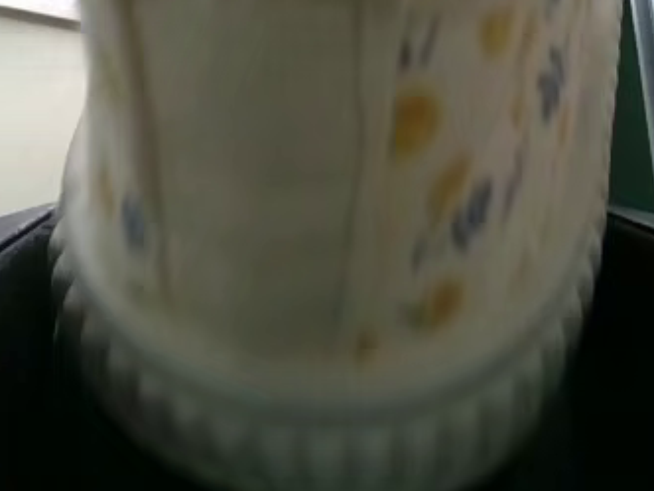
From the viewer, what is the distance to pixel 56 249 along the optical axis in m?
0.076

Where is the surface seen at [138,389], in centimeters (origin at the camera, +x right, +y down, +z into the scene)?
(-1.6, 1.2, 6.6)

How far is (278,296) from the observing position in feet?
0.195

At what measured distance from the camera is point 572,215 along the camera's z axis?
2.86 inches

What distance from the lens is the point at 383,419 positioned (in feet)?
0.206

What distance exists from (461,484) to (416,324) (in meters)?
0.015

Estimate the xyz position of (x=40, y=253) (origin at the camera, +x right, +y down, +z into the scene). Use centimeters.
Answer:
(-2.9, 0.1, 7.8)

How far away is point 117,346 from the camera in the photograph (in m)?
0.066

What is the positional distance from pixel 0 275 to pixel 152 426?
2.1 cm

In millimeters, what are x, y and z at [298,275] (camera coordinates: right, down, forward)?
(-2, 2, 59)

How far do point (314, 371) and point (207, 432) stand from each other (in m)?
0.010

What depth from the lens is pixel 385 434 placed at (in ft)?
0.207

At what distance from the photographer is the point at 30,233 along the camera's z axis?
78 millimetres

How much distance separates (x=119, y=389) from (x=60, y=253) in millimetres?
16

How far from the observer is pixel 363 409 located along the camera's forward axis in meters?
0.063

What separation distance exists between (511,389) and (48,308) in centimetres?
4.6

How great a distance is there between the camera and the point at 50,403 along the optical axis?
0.252 ft
